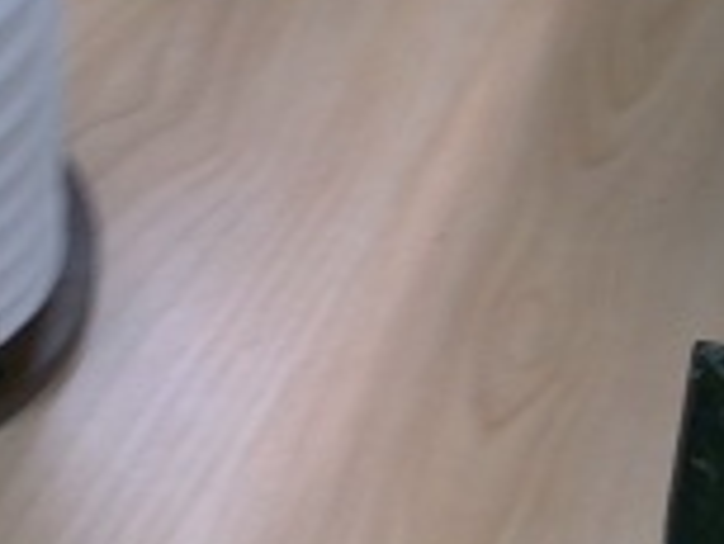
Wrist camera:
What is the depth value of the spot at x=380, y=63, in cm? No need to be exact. 32
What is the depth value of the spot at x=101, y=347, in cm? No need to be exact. 23
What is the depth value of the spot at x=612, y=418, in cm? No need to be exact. 26
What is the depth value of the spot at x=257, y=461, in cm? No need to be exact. 23
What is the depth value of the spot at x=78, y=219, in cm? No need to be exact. 24
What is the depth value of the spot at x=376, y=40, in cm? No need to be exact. 32
